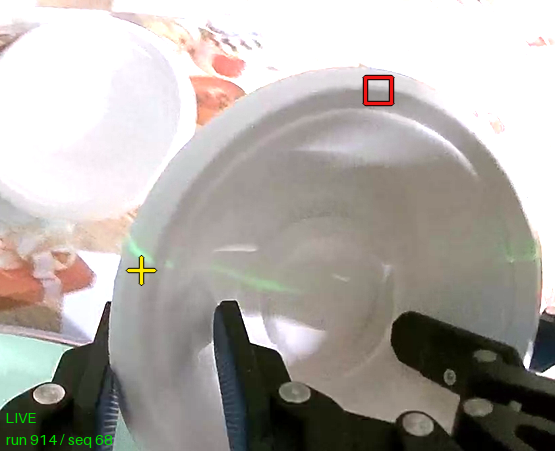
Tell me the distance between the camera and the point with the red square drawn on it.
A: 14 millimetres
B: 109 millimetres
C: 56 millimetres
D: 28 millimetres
B
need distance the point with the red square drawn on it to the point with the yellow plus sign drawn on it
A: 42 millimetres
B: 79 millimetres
B
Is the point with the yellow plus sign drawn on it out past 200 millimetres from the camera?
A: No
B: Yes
A
